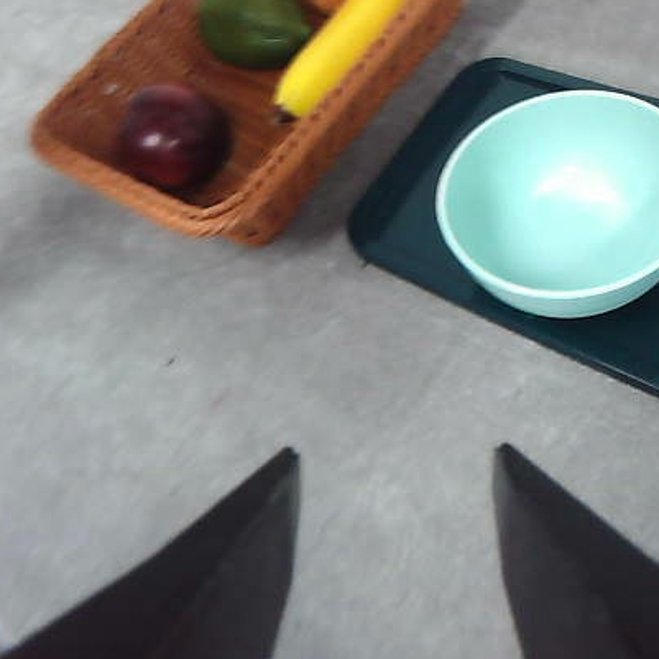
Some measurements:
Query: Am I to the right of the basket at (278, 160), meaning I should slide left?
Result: Yes
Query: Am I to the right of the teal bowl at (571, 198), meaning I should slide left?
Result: No
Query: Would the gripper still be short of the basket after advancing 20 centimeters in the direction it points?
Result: Yes
